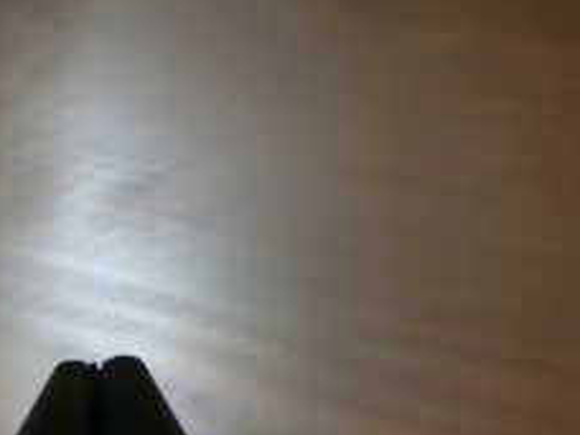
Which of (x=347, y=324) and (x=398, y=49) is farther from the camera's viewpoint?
(x=347, y=324)

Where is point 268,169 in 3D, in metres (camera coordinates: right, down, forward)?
(-0.005, -0.010, 0.171)

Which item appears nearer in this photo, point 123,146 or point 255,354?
point 123,146

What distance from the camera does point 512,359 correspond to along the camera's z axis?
0.628 ft

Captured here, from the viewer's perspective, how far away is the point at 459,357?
191 millimetres

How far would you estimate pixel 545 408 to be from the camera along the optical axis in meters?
0.197

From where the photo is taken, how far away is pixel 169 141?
0.168 metres

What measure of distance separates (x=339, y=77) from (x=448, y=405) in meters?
0.079

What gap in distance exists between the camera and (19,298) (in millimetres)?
186

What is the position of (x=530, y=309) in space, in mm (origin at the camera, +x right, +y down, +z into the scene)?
(46, 18, 185)

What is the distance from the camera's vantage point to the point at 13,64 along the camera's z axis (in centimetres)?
15.9

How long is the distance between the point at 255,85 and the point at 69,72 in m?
0.037

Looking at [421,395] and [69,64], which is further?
[421,395]

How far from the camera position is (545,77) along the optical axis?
0.532 ft

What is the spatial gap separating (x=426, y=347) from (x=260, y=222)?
0.044 meters

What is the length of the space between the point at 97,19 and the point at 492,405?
0.386 feet

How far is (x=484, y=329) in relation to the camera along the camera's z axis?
18.8cm

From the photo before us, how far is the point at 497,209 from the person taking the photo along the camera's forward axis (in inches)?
6.89

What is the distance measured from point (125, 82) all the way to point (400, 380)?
89mm

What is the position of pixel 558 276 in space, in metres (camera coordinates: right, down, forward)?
(0.051, 0.011, 0.182)

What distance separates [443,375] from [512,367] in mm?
14
